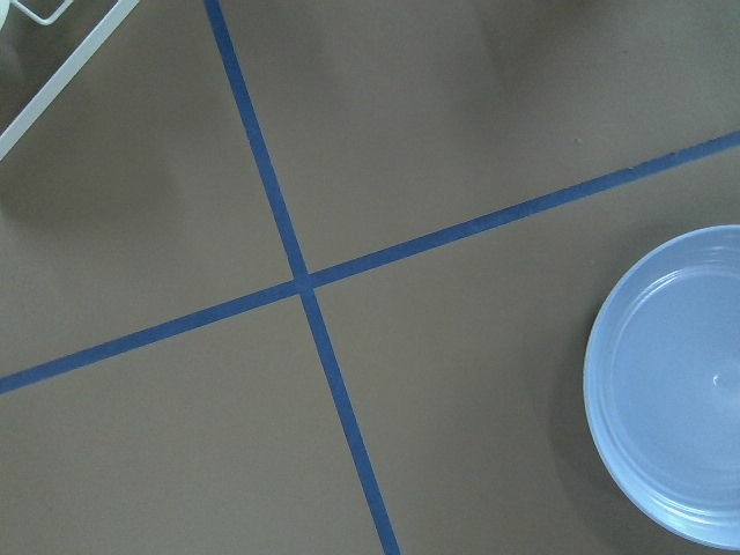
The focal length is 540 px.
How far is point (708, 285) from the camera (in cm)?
35.9
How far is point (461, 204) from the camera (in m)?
0.366
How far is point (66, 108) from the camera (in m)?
0.365
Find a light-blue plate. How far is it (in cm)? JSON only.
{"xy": [661, 372], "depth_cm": 36.0}
